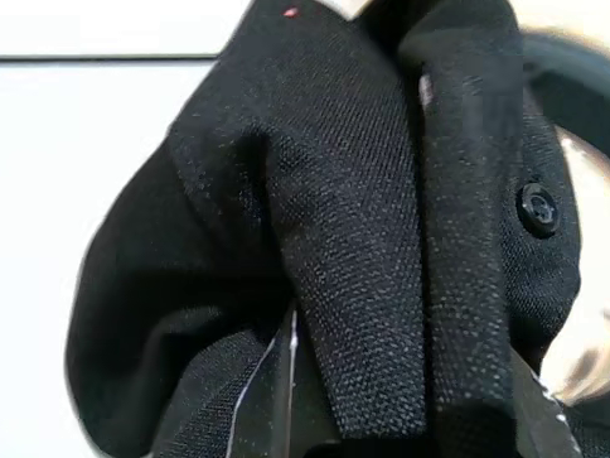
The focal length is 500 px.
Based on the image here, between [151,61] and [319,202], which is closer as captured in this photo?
[319,202]

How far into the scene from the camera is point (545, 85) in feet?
1.024

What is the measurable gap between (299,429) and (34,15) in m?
1.653

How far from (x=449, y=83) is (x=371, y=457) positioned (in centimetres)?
7.3

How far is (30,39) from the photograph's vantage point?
4.754ft

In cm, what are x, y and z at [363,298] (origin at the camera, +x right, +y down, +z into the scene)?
(1.0, 1.2, 8.4)

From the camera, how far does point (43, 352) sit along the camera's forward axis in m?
0.744

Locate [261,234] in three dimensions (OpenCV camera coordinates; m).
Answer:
(-0.009, 0.001, 0.104)

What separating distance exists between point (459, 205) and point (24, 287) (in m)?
0.898

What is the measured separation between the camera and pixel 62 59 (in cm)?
150.7

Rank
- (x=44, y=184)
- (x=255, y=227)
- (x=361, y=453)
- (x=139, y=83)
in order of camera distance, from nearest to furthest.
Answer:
(x=361, y=453), (x=255, y=227), (x=44, y=184), (x=139, y=83)

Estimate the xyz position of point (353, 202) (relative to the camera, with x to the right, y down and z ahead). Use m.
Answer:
(0.009, -0.005, 0.092)

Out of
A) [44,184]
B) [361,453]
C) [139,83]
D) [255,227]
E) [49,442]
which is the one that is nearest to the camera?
[361,453]

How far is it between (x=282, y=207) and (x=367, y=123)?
0.081ft

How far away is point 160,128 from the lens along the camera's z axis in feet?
4.197

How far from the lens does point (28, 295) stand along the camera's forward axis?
82.1 centimetres

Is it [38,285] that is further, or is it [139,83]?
[139,83]

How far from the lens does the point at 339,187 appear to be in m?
0.093

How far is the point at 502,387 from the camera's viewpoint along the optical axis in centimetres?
7.4

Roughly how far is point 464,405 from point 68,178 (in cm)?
113.8

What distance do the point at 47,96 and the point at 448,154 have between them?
4.817ft

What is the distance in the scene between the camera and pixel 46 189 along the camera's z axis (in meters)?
1.035

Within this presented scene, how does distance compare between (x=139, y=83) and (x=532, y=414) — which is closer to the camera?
(x=532, y=414)
